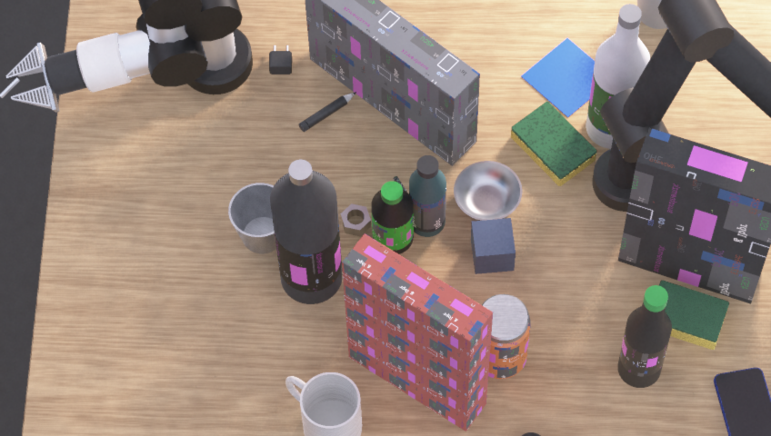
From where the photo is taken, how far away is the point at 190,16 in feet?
9.453

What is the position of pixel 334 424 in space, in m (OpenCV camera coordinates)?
(-0.070, 0.282, 2.815)

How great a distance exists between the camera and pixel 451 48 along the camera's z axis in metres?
3.099

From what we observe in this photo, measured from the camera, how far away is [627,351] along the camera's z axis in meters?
2.761

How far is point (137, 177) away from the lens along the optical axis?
3.004m

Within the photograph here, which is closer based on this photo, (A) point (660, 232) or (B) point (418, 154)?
(A) point (660, 232)

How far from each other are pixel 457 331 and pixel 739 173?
0.431 metres

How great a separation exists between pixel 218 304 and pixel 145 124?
0.318 meters

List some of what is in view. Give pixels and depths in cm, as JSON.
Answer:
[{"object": "bottle", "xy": [393, 217], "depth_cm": 284.8}, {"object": "sponge", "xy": [695, 314], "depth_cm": 285.3}]

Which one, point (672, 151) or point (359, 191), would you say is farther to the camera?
point (359, 191)

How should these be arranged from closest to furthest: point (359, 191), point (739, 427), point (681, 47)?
point (681, 47)
point (739, 427)
point (359, 191)

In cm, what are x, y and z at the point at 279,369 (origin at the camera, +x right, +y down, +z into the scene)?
(-14.7, 21.0, 285.9)

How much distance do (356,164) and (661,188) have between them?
1.653 feet

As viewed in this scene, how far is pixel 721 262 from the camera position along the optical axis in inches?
111.14

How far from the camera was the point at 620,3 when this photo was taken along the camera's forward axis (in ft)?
10.277

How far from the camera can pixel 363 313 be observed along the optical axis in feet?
8.854

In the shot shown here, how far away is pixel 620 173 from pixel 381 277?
484 millimetres

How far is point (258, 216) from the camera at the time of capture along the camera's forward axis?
2.964m
